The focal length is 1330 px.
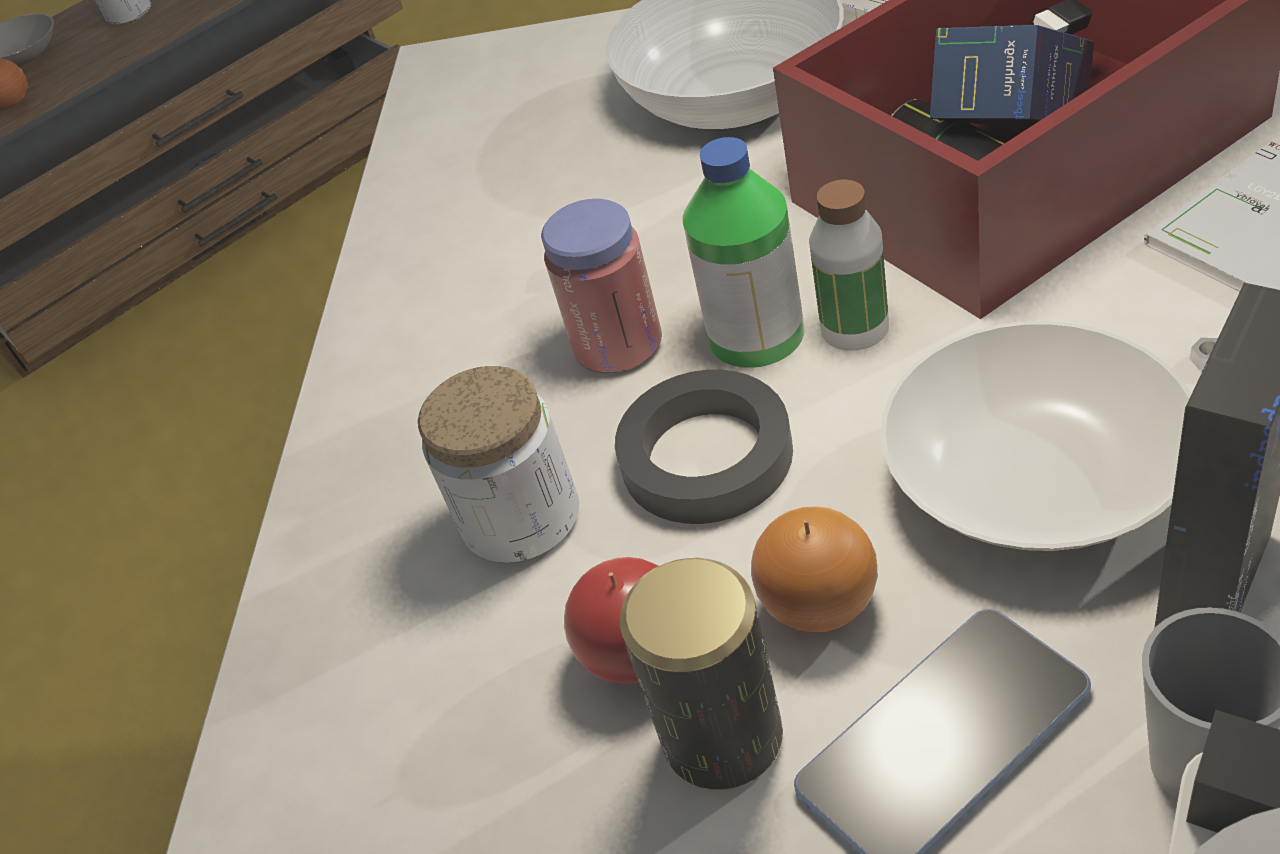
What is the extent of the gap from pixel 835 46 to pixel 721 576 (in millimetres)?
479

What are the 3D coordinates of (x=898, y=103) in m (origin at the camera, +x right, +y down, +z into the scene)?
(0.200, -0.251, 1.031)

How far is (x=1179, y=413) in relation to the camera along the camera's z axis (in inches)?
30.53

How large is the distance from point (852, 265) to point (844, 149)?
0.118m

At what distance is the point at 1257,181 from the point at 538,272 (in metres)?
0.524

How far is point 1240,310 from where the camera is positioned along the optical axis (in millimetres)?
624

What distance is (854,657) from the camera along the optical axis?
0.743 m

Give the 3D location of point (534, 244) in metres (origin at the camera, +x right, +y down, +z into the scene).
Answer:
(-0.084, -0.146, 1.063)

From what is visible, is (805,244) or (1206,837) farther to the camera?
(805,244)

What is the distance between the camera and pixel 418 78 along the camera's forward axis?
1.280 meters

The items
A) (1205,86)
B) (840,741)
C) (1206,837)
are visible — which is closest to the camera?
(1206,837)

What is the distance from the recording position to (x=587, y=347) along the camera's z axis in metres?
0.921

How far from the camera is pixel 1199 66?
2.957 feet

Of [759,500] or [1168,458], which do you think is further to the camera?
[759,500]

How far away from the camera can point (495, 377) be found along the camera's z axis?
803mm

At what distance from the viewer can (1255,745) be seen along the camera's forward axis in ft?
1.447

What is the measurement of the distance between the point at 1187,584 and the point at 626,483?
1.114 ft
